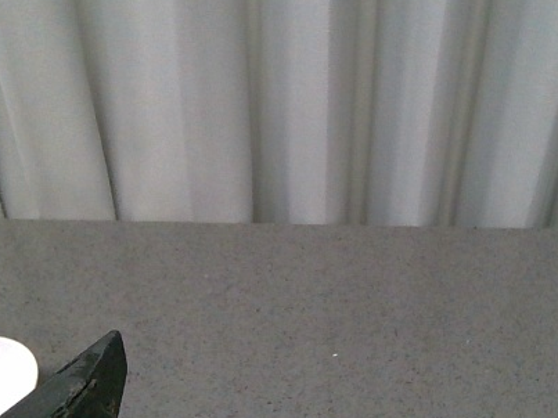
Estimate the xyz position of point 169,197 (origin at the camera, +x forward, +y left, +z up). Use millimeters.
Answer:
(701, 138, 15)

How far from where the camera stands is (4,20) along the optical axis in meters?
0.566

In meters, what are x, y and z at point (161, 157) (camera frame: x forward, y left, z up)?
(0.672, 0.142, 0.062)

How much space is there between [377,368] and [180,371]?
0.172 m

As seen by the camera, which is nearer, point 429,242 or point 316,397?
point 316,397

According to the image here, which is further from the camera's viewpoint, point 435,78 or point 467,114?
point 467,114

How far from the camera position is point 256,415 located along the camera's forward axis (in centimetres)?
43.8

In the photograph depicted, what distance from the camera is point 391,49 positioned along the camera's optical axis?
626mm

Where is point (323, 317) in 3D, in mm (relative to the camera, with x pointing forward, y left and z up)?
(540, -44, -107)

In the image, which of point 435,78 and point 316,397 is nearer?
point 316,397

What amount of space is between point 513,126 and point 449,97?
0.089 metres

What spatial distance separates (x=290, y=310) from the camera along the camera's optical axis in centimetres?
55.2

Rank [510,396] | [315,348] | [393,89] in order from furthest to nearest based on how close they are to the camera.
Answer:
[393,89] → [315,348] → [510,396]

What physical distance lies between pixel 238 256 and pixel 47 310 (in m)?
0.208

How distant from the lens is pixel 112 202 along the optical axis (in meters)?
0.716

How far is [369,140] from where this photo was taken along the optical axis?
69.1cm

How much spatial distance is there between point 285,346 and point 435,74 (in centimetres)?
33.5

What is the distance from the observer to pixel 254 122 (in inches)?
26.20

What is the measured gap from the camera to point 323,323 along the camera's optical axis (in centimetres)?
53.4

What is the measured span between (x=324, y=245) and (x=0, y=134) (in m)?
0.408

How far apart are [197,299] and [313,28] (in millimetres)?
308

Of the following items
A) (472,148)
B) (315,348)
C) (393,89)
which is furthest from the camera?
(472,148)

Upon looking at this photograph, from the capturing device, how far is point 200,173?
2.213 feet
